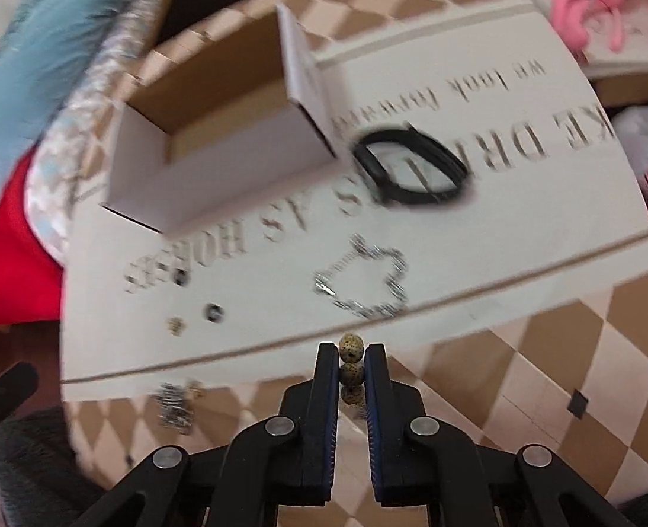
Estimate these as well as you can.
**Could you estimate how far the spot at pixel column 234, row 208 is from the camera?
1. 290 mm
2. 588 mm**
1. 290 mm

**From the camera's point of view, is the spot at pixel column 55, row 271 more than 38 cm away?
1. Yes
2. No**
1. Yes

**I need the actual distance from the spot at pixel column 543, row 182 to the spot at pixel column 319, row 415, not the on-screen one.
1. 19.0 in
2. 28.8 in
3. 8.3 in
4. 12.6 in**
3. 8.3 in

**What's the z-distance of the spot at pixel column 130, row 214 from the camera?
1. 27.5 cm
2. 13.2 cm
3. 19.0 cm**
1. 27.5 cm

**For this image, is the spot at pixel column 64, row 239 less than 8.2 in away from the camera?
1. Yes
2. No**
2. No

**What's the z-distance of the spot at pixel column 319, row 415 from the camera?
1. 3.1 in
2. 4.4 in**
1. 3.1 in

